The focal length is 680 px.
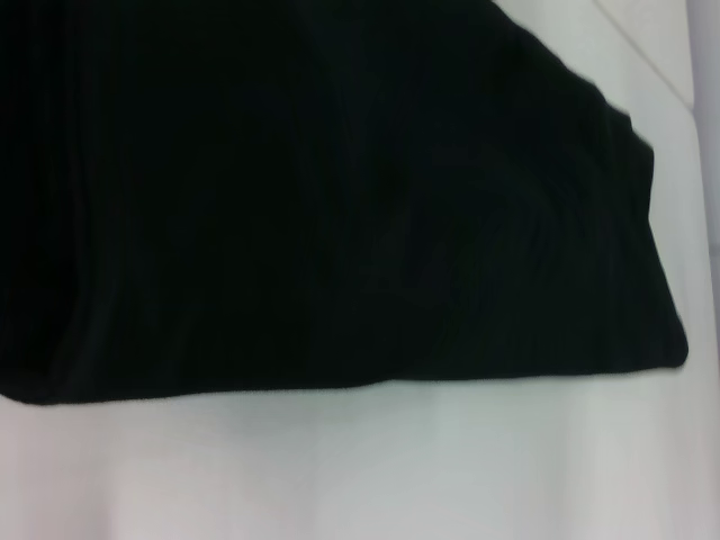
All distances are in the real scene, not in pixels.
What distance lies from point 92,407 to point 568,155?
0.357 metres

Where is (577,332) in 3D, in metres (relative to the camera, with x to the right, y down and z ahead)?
(0.139, 0.036, 0.426)

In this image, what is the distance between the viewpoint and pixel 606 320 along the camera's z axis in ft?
1.509

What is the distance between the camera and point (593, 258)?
0.454m

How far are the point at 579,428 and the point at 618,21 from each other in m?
0.375

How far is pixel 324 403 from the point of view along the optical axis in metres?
0.254

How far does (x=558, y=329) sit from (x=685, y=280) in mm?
384

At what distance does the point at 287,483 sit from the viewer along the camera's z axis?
0.234 meters

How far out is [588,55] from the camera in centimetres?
54.7

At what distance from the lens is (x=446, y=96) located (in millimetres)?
345

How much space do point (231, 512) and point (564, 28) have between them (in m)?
0.431

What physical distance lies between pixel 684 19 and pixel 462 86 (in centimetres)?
61.8

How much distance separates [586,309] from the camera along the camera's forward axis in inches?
17.19

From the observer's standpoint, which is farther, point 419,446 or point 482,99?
point 482,99

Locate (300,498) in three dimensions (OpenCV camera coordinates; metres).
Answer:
(-0.018, 0.078, 0.238)

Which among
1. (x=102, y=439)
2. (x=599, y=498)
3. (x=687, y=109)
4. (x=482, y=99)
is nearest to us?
(x=102, y=439)

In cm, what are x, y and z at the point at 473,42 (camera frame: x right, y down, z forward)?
(6.5, -12.5, 37.3)

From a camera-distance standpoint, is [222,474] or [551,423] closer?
[222,474]

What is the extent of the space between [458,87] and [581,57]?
0.224 metres

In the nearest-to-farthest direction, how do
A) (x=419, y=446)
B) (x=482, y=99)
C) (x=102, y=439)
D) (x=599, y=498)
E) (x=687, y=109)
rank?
1. (x=102, y=439)
2. (x=419, y=446)
3. (x=482, y=99)
4. (x=599, y=498)
5. (x=687, y=109)

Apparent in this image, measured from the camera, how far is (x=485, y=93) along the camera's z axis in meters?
0.380

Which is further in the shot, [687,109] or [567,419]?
[687,109]

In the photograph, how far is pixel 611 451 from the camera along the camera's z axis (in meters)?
0.494
